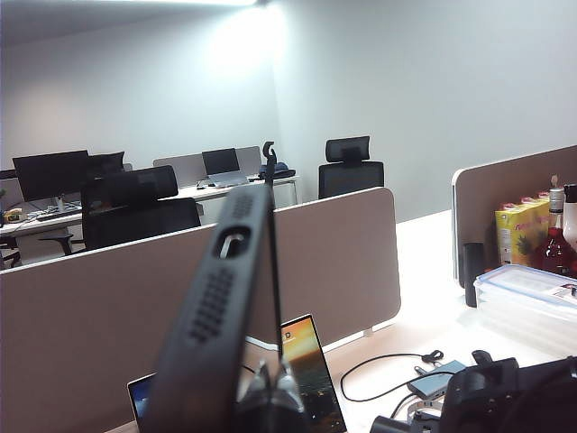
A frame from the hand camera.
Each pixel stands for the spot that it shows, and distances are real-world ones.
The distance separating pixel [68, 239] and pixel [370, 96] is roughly 2.7m.
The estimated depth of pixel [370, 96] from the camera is 3.5m.
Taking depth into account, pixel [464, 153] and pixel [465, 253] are 1.9m apart.
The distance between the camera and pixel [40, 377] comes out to 0.6m.
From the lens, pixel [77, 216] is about 3.4m away.
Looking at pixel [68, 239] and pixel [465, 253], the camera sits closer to pixel [465, 253].
